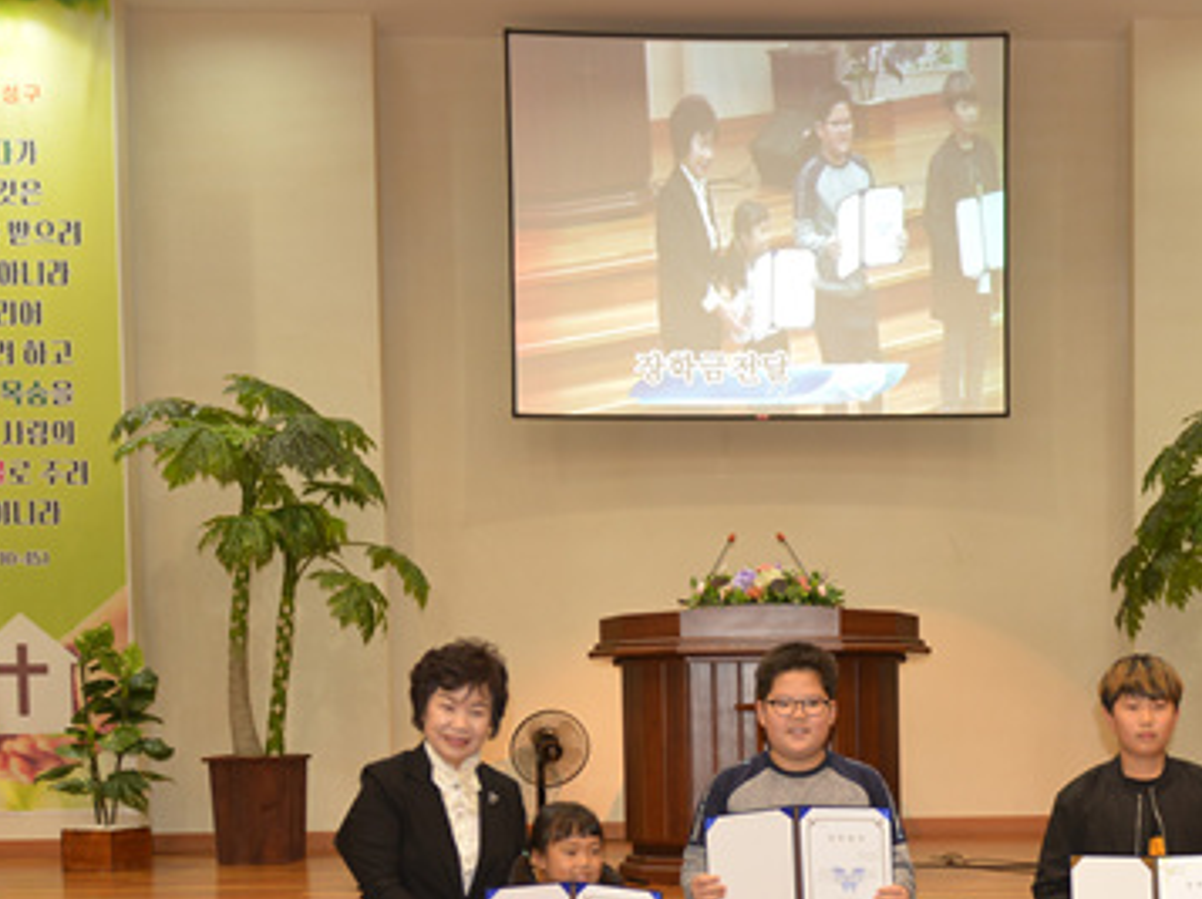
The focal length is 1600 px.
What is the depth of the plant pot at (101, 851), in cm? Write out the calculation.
Edges: (59, 848), (153, 848)
True size ≈ 40.5 cm
Size in pixels = 153 - 59 = 94 px
Distance = focal length × true size / size in pixels = 1600 × 40.5 / 94 = 689.4 cm
